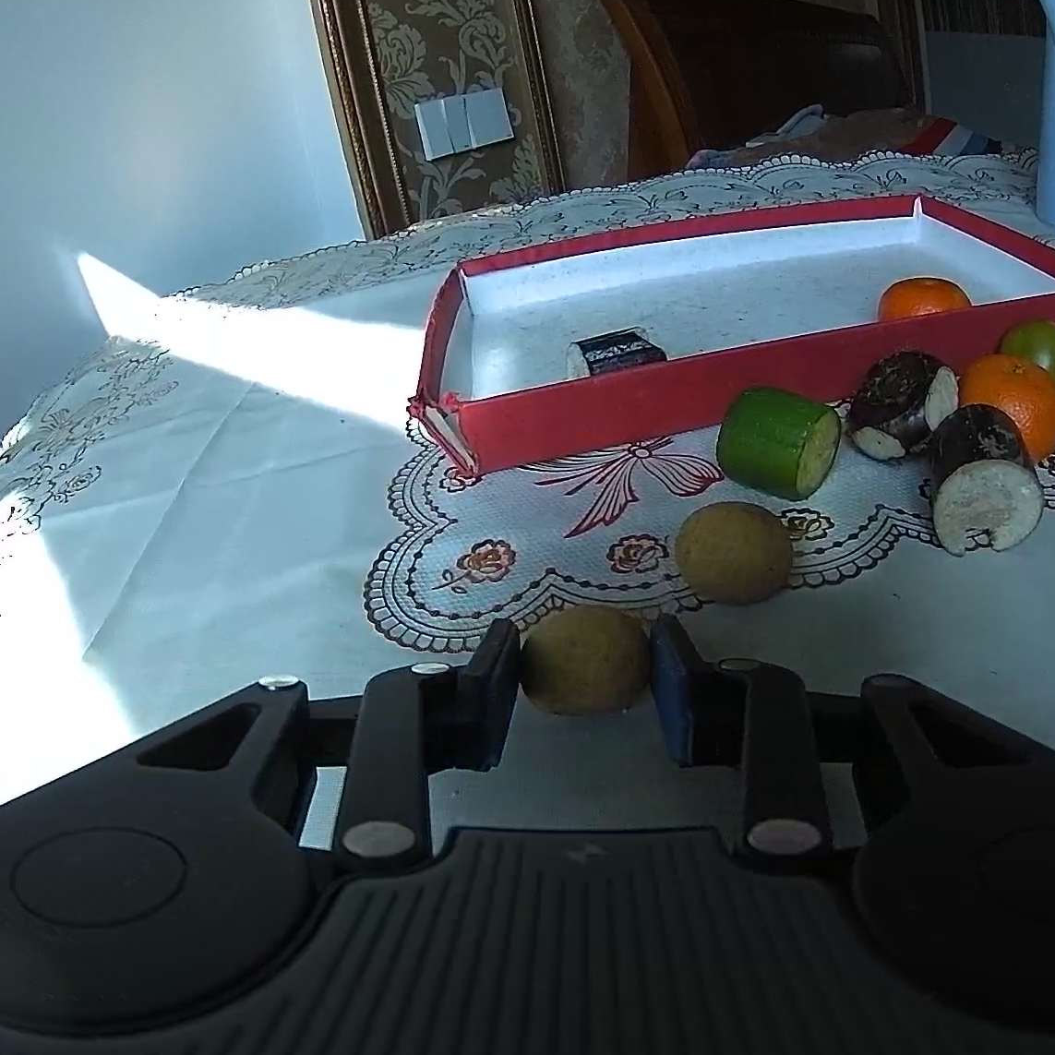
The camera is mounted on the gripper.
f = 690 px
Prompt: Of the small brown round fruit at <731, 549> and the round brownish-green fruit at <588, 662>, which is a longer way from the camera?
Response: The more distant is the small brown round fruit.

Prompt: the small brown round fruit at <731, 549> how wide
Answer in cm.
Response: 3.1 cm wide.

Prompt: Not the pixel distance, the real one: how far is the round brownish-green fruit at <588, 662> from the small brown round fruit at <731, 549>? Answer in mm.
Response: Roughly 52 mm in a straight line.

